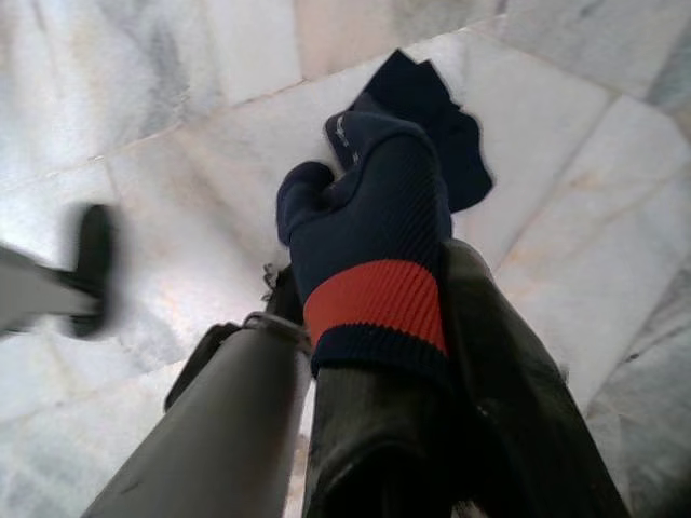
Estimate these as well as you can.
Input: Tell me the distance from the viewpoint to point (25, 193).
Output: Approx. 62.1 cm
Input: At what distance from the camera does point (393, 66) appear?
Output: Approx. 59.8 cm
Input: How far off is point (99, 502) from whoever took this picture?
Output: Approx. 14.1 cm
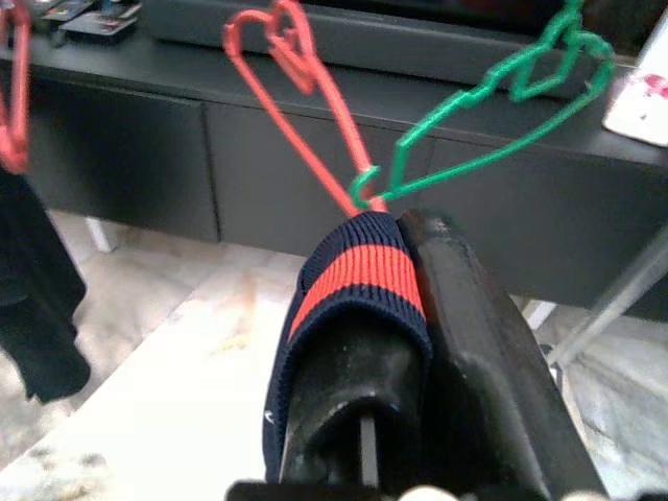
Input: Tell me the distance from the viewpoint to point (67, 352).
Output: Approx. 71.1 cm
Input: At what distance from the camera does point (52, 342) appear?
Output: Approx. 67.3 cm
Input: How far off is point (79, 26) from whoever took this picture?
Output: Approx. 76.9 cm
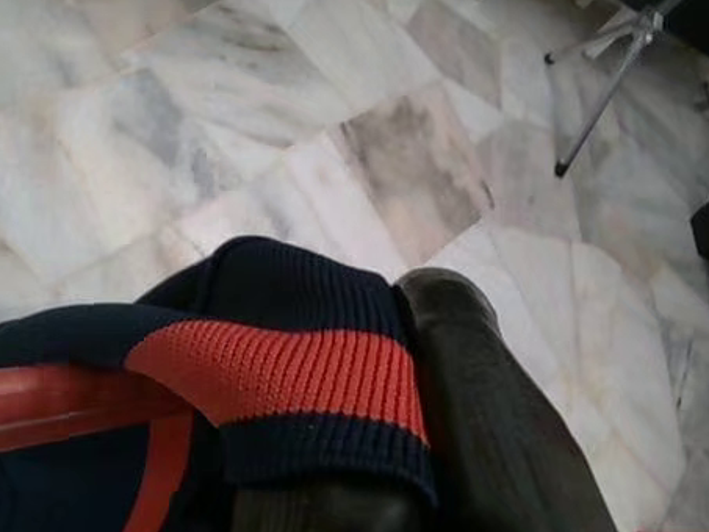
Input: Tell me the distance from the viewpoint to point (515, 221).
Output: Approx. 132.4 cm
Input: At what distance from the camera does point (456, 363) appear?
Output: Approx. 6.6 cm
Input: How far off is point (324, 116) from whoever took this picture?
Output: Approx. 121.2 cm
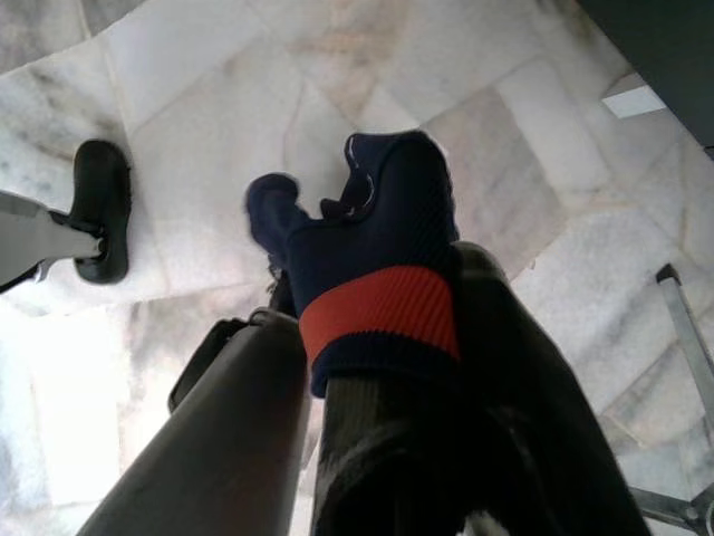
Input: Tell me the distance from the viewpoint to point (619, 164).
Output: Approx. 64.5 cm
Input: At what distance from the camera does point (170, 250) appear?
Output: Approx. 63.4 cm
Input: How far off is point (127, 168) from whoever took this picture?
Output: Approx. 60.6 cm
